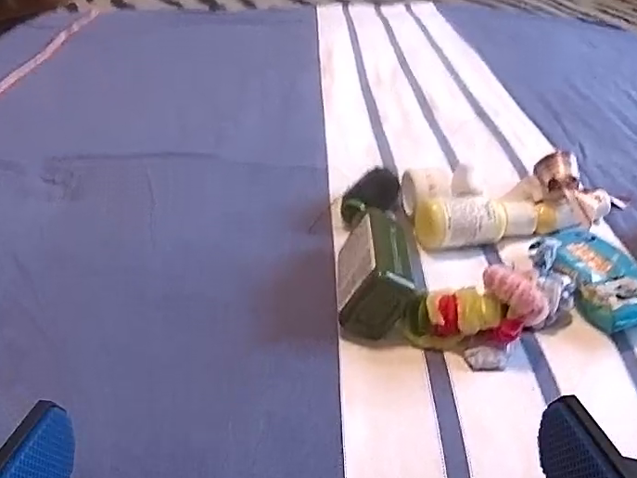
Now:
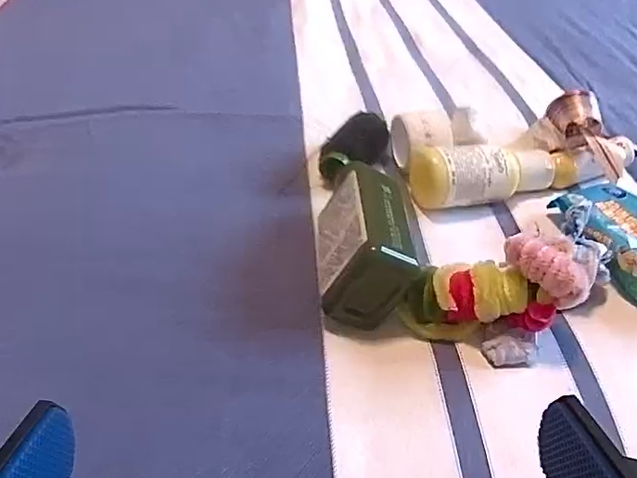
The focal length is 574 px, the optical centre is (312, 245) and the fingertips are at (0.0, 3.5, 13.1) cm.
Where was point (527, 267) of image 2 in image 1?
[499, 290]
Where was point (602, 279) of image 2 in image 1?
[566, 305]
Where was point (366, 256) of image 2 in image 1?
[374, 279]
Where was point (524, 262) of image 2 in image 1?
[497, 286]
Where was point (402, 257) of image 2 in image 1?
[402, 281]
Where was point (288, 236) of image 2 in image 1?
[313, 265]
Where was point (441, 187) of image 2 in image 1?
[439, 231]
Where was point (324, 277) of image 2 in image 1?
[341, 298]
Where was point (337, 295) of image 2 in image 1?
[350, 310]
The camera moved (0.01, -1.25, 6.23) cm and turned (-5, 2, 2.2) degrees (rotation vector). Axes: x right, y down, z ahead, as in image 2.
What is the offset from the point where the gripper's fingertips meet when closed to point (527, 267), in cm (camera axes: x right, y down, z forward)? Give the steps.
Same point in image 1: (499, 290)
Lens distortion: small
With the camera's turn undone = (499, 290) rotated by (5, -2, -2.2) degrees = (477, 233)
Disparity in x = 477 − 527 = -50 px
Pixels from centre = 477 − 312 = 165 px
Depth = (focal length × move right − pixels from centre × move ahead) ÷ disparity = (574 × 0.01 − 165 × 6.23) ÷ (-50) = (5.74 − 1027.95) ÷ (-50) = -1022.21 ÷ (-50) = 20.4 cm
Right of the camera ≈ 8.1 cm
Down from the camera ≈ 0.8 cm
Offset = (right, down, depth) − fingertips = (8.1, 0.8, 20.4) − (0.0, 3.5, 13.1) = (8.1, -2.7, 7.3) cm
If I closed now, would that point be between the fingertips? no
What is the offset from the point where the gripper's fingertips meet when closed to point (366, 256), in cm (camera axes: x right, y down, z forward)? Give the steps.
Same point in image 1: (374, 279)
Lens distortion: small
With the camera's turn undone = (374, 279) rotated by (5, -2, -2.2) degrees = (354, 227)
Disparity in y = 227 − 256 = -29 px
Pixels from centre = 227 − 245 = -18 px
Depth = (focal length × move down − pixels from centre × move ahead) ÷ disparity = (574 × (-1.25) − (-18) × 6.23) ÷ (-29) = (-717.5 − (-112.14)) ÷ (-29) = -605.36 ÷ (-29) = 20.9 cm
Right of the camera = (x − centre x) × depth ÷ focal length = (366 − 312) × 20.9 ÷ 574 = 2.0 cm
Down from the camera = (y − centre y) × depth ÷ focal length = (256 − 245) × 20.9 ÷ 574 = 0.4 cm
Offset = (right, down, depth) − fingertips = (2.0, 0.4, 20.9) − (0.0, 3.5, 13.1) = (2.0, -3.1, 7.8) cm
If I closed now, would that point be between the fingertips? no
